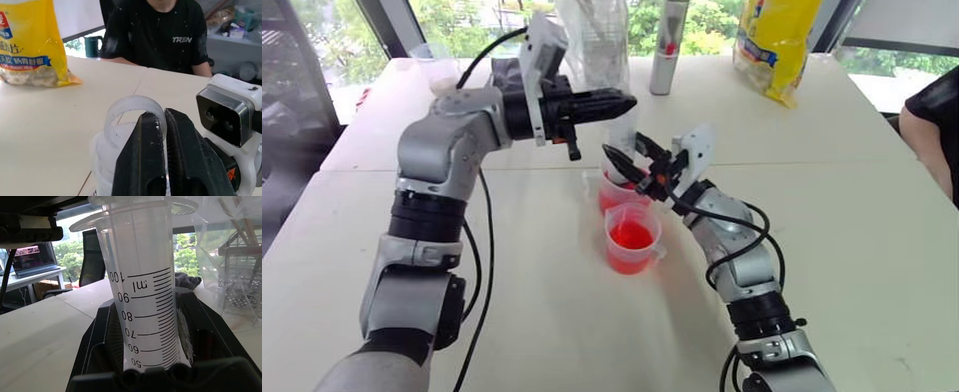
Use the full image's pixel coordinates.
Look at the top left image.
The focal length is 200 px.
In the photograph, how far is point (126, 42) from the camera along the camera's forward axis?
0.907 metres

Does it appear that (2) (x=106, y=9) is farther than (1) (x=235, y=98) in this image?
Yes

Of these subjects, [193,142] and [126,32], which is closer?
[193,142]

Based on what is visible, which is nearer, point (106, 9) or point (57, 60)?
point (57, 60)

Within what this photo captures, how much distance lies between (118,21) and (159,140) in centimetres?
88.0

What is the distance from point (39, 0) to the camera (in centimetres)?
41.3

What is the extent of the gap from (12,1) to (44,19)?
6.0 cm

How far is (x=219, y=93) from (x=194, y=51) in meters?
0.855

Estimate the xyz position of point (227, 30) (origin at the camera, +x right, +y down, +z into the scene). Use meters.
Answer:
(0.688, -0.485, 1.401)

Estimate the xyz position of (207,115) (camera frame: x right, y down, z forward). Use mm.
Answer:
(61, 14, 160)

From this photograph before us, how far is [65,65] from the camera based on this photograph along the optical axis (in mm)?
518

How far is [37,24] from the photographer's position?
0.429 meters

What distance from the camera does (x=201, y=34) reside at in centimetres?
91.5

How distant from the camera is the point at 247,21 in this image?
1.338 m

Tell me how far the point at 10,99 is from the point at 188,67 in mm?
786

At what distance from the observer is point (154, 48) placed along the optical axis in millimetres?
911

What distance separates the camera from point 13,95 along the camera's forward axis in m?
0.484

